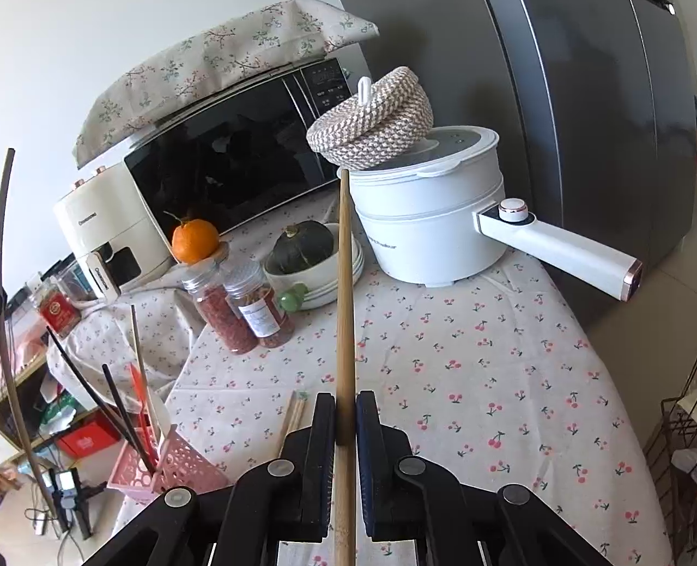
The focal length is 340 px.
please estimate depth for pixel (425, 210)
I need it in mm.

388mm

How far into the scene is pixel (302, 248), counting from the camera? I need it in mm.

497mm

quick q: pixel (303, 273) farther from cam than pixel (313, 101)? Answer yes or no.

No

